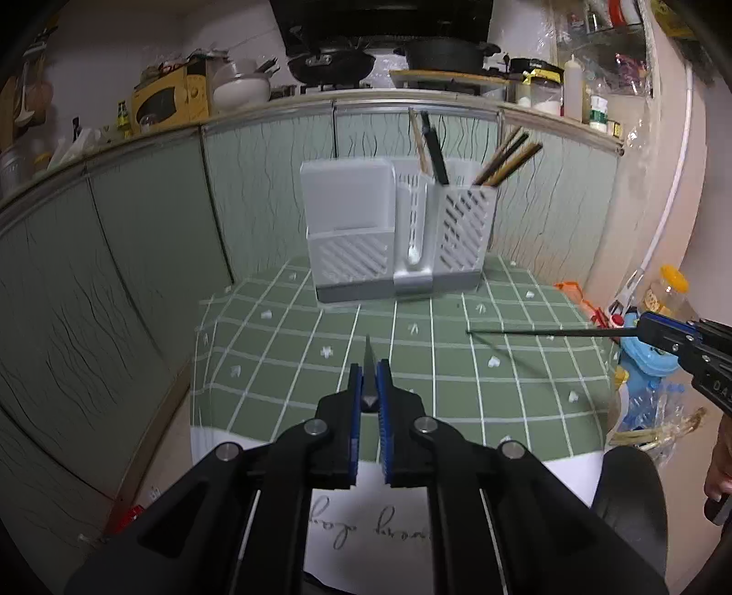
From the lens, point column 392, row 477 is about 63 mm away.
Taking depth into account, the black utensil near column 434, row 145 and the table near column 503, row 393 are 266 mm apart.
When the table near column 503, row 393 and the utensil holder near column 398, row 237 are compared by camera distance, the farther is the utensil holder.
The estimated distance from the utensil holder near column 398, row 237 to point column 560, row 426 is 286 mm.
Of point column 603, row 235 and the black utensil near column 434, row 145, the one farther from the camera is point column 603, row 235.
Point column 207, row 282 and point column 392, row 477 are 979 mm apart.
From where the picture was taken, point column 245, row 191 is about 783 mm away.
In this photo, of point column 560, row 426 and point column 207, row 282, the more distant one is point column 207, row 282.
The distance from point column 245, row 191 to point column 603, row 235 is 1188 mm.
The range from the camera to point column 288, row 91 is 898 mm.
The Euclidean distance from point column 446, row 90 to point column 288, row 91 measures 642 mm.
